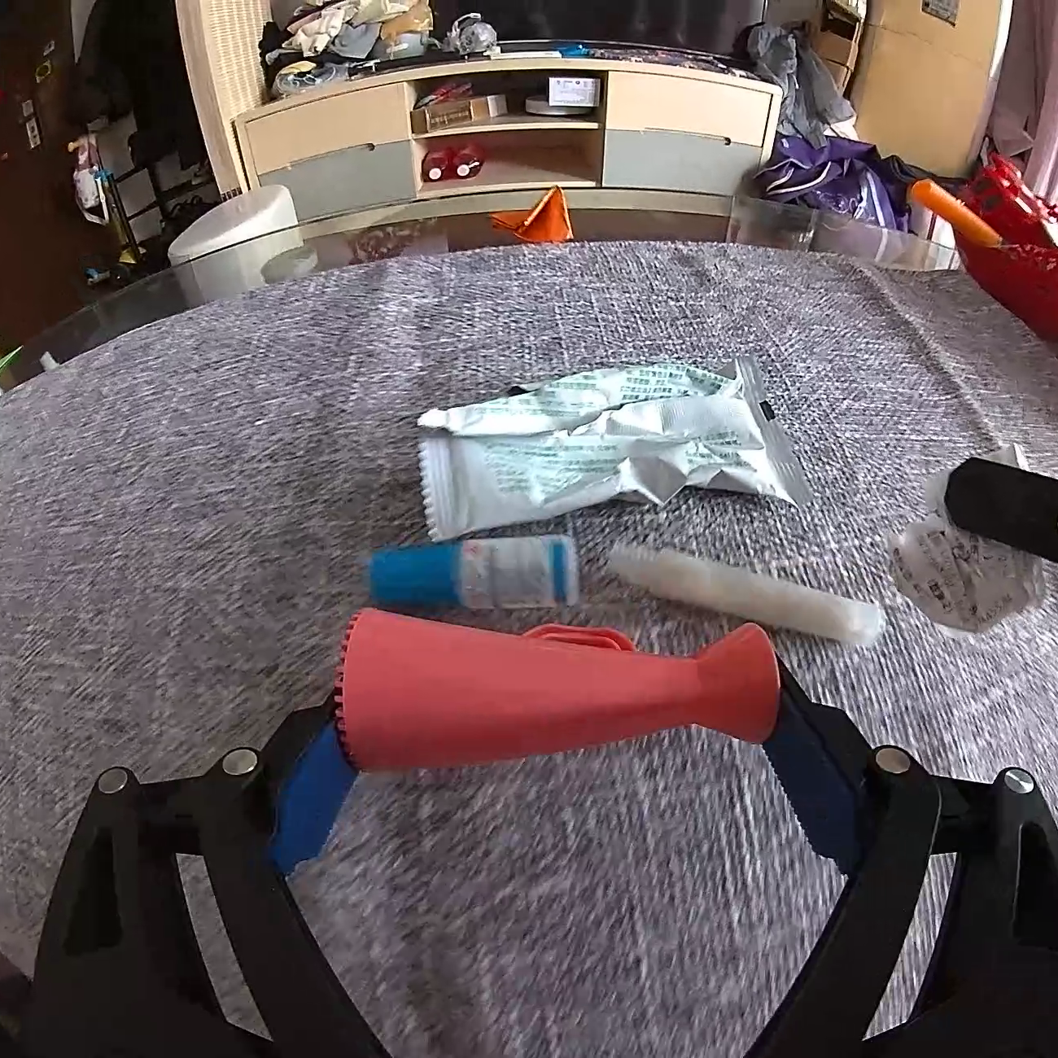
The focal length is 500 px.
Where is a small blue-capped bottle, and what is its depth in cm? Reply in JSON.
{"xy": [478, 570], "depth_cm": 12.7}
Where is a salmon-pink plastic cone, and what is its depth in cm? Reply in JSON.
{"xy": [534, 699], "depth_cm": 9.2}
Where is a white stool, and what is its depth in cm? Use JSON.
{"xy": [234, 228], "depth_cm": 73.8}
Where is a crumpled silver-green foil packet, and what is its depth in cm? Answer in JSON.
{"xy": [600, 448], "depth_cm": 15.7}
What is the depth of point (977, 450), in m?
0.185
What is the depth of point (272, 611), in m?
0.133
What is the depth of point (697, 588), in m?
0.140
